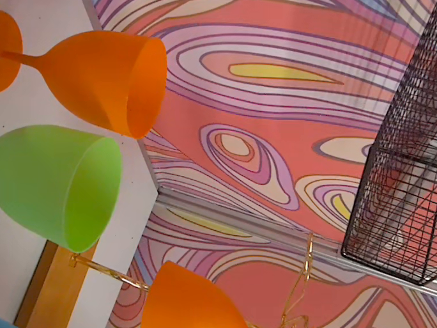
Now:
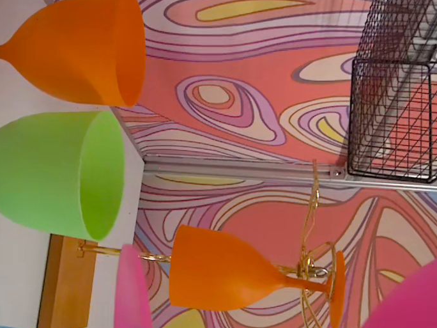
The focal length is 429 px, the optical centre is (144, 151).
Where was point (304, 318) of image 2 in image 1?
out of view
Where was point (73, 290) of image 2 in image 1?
[57, 295]
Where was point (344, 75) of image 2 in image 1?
[363, 159]
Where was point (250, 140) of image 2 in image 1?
[264, 198]
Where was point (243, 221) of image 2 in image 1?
[241, 275]
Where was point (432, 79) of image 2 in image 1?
out of view
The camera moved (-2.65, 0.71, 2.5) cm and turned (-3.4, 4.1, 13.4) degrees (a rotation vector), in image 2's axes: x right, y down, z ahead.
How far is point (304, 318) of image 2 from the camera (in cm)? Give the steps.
In image 1: out of view, so can't triangulate
Estimated depth: about 83.0 cm
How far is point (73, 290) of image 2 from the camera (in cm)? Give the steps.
In image 1: (57, 295)
Lens distortion: small, but non-square pixels can throw off triangulation
Estimated depth: about 59.0 cm
